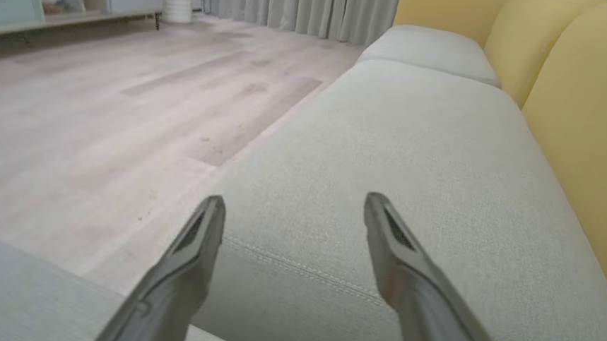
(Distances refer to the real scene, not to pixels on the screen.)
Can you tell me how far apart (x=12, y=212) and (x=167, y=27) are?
2413 millimetres

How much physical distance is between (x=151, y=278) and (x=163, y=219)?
89.6 cm

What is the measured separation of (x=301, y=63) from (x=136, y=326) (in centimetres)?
250.1

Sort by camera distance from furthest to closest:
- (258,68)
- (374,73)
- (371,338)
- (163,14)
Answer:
(163,14)
(258,68)
(374,73)
(371,338)

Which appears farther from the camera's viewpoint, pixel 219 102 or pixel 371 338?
pixel 219 102

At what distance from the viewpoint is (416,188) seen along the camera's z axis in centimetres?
51.4

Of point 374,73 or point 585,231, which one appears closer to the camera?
point 585,231

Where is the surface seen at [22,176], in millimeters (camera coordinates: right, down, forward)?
(-808, 18, 957)

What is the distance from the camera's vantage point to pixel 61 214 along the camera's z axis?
2.816 feet

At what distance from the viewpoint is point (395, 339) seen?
0.366 metres

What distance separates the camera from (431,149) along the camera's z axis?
634 mm

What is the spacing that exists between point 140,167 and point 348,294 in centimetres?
91.7

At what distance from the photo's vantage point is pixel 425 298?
0.074m

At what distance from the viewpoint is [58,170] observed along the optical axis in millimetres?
1011

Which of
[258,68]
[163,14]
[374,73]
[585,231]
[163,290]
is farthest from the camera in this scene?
[163,14]

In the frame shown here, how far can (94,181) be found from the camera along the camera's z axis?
39.17 inches

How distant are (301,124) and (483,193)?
33.9cm

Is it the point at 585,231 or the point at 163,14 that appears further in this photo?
the point at 163,14

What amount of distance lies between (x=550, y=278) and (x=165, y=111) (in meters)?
1.427

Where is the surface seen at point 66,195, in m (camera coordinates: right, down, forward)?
(-0.652, 0.068, 0.922)

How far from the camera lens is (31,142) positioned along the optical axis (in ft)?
3.653

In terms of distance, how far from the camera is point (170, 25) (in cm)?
294.7

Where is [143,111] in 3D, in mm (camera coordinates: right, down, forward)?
(-665, -244, 1427)
